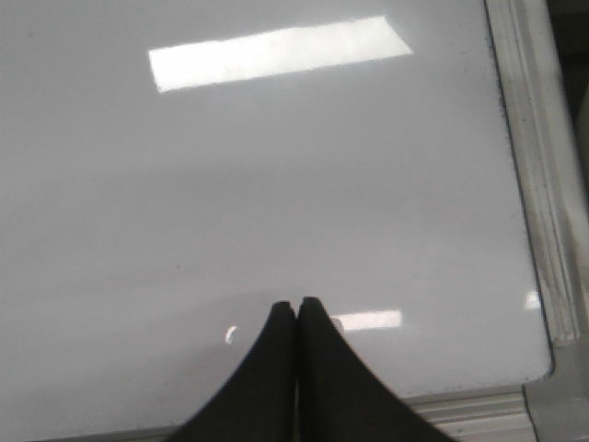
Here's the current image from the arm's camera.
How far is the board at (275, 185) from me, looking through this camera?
approx. 14.9 centimeters
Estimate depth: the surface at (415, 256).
approx. 14.7 centimeters
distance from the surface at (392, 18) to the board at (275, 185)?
approx. 7.2 centimeters
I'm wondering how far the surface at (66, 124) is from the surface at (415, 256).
approx. 12.2 centimeters
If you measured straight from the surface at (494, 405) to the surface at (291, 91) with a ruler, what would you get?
approx. 11.8 centimeters
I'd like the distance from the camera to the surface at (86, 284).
approx. 14.4 centimeters
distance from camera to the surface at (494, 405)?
approx. 13.7 centimeters
